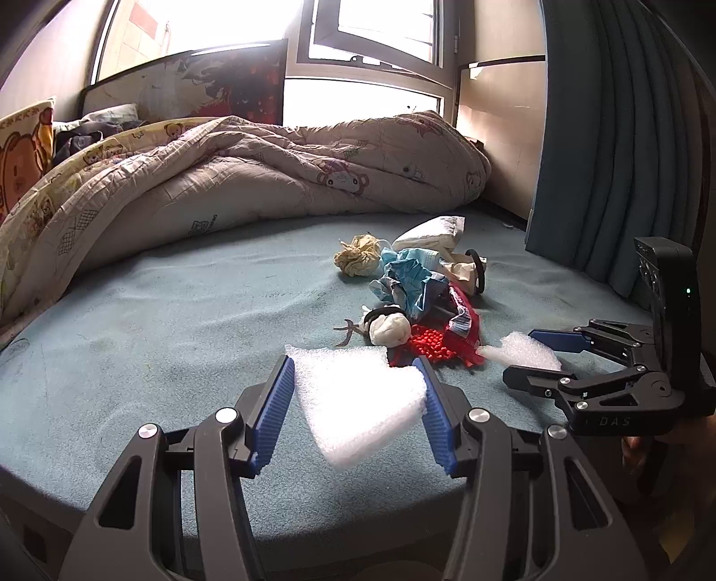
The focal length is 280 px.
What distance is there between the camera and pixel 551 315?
0.864 ft

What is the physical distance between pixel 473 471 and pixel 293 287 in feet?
0.841

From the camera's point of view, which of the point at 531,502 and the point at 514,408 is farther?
the point at 514,408

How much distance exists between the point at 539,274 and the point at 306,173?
0.462 meters

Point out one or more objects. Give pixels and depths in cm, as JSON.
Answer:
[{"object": "bunched quilt", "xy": [269, 179], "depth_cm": 44.5}, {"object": "bed", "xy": [179, 313], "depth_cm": 23.1}]

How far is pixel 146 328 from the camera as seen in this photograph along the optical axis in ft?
0.671

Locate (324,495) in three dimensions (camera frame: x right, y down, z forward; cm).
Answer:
(-1.5, 9.6, 10.9)

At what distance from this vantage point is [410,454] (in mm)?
132

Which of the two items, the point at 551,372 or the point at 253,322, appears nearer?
the point at 551,372

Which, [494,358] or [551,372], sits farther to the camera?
[494,358]

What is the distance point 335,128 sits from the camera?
0.576 meters

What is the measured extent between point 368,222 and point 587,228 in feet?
1.483

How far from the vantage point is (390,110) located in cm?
79.2

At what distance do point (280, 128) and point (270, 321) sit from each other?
0.589 metres

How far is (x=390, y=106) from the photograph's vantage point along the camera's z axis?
2.574 ft

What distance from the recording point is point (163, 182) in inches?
14.10

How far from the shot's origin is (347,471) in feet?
0.403

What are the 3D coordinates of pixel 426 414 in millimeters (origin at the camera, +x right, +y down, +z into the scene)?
(27, 44, 95)
